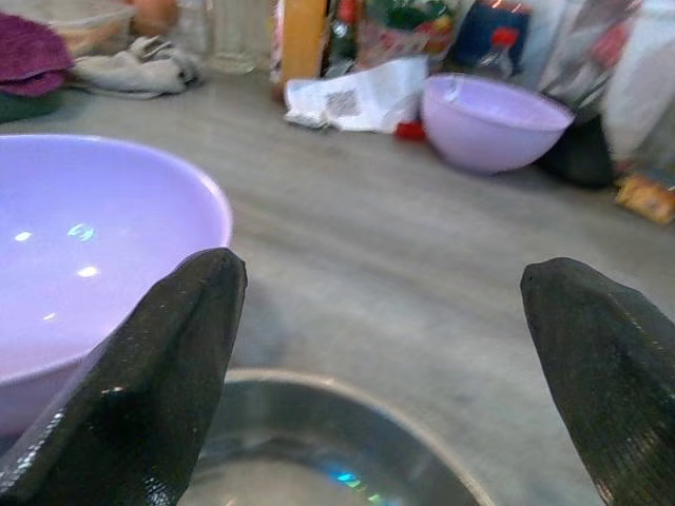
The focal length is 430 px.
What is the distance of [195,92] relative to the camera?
0.46 meters

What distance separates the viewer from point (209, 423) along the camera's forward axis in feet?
0.25

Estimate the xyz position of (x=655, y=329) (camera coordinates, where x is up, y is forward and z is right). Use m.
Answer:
(-0.013, 0.065, 0.048)

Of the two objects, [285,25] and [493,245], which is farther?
[285,25]

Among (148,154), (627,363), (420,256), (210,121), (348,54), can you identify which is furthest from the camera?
(348,54)

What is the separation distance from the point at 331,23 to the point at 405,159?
182mm

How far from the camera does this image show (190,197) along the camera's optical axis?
19.4 centimetres

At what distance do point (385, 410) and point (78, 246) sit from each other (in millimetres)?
166

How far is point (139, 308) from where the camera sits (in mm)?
69

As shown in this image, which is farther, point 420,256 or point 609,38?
point 609,38

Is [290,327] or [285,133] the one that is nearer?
[290,327]

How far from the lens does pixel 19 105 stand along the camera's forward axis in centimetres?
33.8

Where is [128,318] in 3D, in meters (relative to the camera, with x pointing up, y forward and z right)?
(-0.011, 0.067, -0.033)

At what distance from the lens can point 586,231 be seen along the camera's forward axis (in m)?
0.35

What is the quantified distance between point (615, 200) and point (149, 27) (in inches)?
23.60

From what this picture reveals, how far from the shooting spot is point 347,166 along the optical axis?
1.234 feet

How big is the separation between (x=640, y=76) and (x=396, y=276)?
34.3 cm

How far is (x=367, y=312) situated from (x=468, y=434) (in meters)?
0.08

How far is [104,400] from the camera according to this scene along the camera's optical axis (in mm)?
54

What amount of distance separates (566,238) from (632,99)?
0.629 ft

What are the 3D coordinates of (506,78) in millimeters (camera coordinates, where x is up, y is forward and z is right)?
(182, 465, 182)

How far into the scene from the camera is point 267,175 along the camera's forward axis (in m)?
0.34

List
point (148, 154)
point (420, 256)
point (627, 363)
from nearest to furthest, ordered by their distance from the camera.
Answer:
point (627, 363), point (148, 154), point (420, 256)
